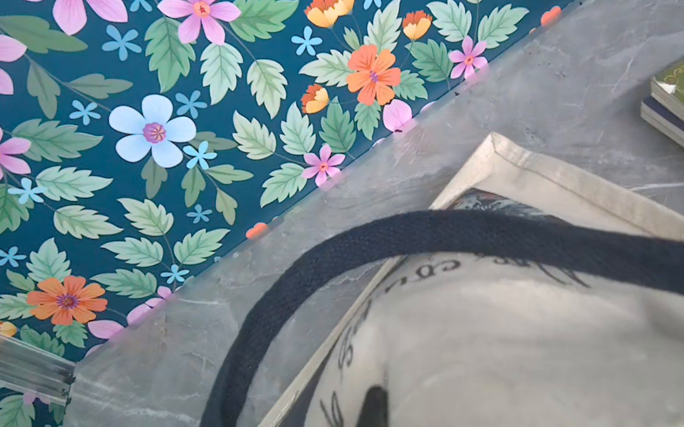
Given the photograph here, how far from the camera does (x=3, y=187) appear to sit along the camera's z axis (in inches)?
20.55

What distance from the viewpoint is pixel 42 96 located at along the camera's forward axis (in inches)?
18.59

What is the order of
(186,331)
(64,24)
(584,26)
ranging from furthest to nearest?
(186,331), (584,26), (64,24)

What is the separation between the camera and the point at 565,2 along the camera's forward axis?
0.521 meters

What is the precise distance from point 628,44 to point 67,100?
606 millimetres

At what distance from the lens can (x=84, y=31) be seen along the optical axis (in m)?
0.444

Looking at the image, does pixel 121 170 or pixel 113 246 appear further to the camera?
pixel 113 246

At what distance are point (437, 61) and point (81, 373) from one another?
615 millimetres

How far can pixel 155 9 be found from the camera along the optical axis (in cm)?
44.4

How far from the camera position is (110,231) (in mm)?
587

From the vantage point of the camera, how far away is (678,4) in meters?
0.416

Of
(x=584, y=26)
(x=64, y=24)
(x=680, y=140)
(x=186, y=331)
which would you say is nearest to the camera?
(x=680, y=140)

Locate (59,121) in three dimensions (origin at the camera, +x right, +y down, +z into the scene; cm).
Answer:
(-29.1, -9.4, 49.2)

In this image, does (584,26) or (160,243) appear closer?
(584,26)

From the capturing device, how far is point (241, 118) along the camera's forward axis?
0.537 m

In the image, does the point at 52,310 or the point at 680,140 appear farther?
the point at 52,310

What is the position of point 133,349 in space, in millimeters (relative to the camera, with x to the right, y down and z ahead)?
(-262, 159, 625)

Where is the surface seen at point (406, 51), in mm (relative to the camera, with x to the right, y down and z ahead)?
(82, -192, 523)

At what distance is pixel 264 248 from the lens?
58.4 centimetres

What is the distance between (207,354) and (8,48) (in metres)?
0.354

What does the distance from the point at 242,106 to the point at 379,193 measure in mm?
191

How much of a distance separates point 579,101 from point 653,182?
0.125 meters

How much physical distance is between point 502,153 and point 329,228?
8.90 inches
